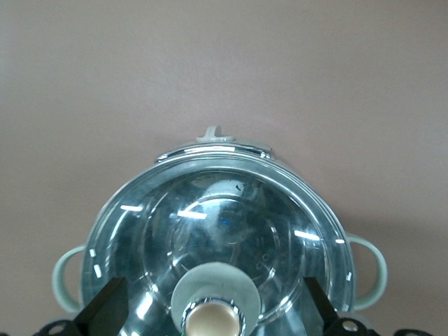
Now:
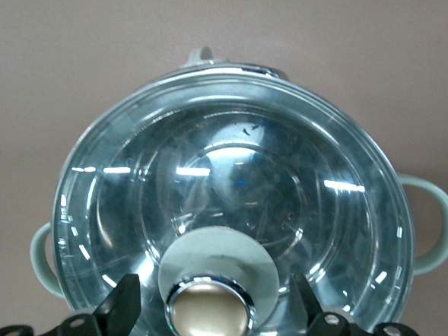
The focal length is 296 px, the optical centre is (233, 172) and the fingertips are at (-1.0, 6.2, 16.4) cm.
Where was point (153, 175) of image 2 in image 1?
[158, 214]
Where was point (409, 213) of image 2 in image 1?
[353, 263]
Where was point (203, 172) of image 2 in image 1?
[199, 216]
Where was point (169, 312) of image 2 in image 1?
[184, 325]
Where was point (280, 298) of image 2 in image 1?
[258, 323]
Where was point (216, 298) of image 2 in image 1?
[219, 315]
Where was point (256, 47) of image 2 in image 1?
[250, 120]
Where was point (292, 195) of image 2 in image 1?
[268, 240]
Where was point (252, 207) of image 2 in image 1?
[235, 247]
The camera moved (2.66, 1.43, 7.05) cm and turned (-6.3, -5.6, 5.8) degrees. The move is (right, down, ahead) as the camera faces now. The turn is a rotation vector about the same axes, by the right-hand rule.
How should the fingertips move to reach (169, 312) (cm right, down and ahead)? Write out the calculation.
In image 1: (184, 325)
Lens distortion: small
With the camera's turn undone = (184, 325) rotated by (6.3, 5.6, -5.8) degrees = (228, 287)
Parallax in x = 228 - 169 = 59 px
Pixels from centre = 228 - 233 = -5 px
Depth = (focal length * move right - pixels from centre * move ahead) / parallax = (296 * 2.66 - (-5) * 7.05) / 59 = (787.36 - (-35.25)) / 59 = 822.61 / 59 = 13.9 cm
Right of the camera ≈ -3.1 cm
Down from the camera ≈ 6.7 cm
From the fingertips = (right, down, depth) - fingertips = (-3.1, 6.7, 13.9) - (-1.0, 6.2, 16.4) = (-2.1, 0.5, -2.5) cm
Between the fingers? maybe
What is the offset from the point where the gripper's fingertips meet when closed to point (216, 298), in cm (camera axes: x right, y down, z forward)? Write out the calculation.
In image 1: (219, 315)
Lens distortion: small
With the camera's turn undone = (219, 315) rotated by (6.3, 5.6, -5.8) degrees = (260, 276)
Parallax in x = 260 - 216 = 44 px
Pixels from centre = 260 - 233 = 27 px
Depth = (focal length * move right - pixels from centre * move ahead) / parallax = (296 * 2.66 - 27 * 7.05) / 44 = (787.36 - 190.35) / 44 = 597.01 / 44 = 13.6 cm
Right of the camera = (x - centre x) * depth / focal length = (216 - 233) * 13.6 / 296 = -0.8 cm
Down from the camera = (y - centre y) * depth / focal length = (298 - 172) * 13.6 / 296 = 5.8 cm
From the fingertips = (right, down, depth) - fingertips = (-0.8, 5.8, 13.6) - (-1.0, 6.2, 16.4) = (0.2, -0.4, -2.8) cm
Between the fingers? maybe
